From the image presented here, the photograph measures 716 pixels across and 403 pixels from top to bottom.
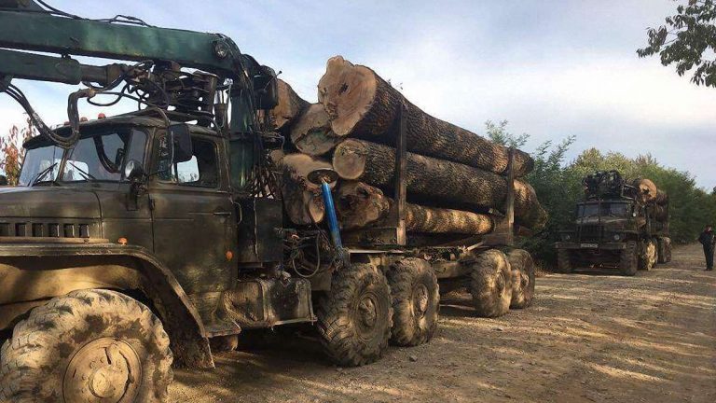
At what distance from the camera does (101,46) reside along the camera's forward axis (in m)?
4.80

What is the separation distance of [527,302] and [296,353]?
5478 mm

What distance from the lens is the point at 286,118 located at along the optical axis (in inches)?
287

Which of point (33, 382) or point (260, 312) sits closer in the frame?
point (33, 382)

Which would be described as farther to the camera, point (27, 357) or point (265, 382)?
point (265, 382)

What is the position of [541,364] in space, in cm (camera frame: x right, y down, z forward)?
(201, 179, 638)

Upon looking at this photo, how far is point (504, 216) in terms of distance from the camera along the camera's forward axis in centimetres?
1095

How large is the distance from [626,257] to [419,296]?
13673 millimetres

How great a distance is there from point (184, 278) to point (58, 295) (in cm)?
108

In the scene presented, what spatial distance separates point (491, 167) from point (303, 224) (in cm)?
508

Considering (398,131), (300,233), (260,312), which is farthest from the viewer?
(398,131)

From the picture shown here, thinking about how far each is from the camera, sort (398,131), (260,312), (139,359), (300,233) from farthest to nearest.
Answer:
(398,131), (300,233), (260,312), (139,359)

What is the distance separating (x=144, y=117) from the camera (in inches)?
186

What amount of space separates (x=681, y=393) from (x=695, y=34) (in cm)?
848

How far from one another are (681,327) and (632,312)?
1439 mm

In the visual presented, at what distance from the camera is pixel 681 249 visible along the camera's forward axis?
38.1 meters

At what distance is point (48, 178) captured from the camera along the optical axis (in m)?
4.55

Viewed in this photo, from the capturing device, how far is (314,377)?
18.9ft

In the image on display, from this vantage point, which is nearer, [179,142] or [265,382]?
[179,142]

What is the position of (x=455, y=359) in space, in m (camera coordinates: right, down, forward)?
(1.10, 1.79, 6.58)

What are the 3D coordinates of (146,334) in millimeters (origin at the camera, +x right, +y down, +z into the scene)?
(-1392, 876, 3828)

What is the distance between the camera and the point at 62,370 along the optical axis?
135 inches

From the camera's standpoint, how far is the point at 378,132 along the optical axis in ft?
25.1
